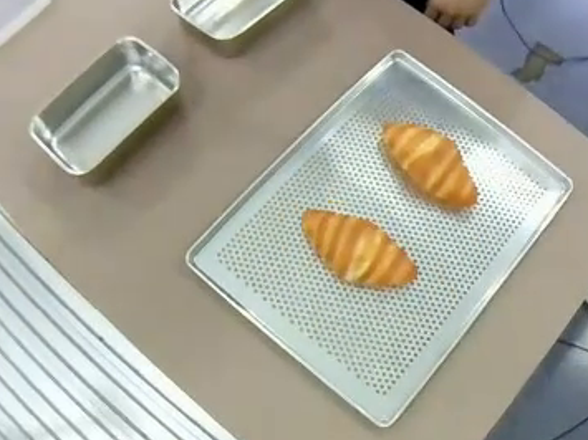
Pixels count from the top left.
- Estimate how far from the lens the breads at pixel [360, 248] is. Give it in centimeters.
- 66.2 centimeters
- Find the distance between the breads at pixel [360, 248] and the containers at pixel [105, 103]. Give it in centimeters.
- 40.2 centimeters
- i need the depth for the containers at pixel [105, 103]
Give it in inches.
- 28.0 inches
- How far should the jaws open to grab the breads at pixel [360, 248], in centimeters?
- 7.6 centimeters
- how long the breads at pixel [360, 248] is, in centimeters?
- 12.5 centimeters
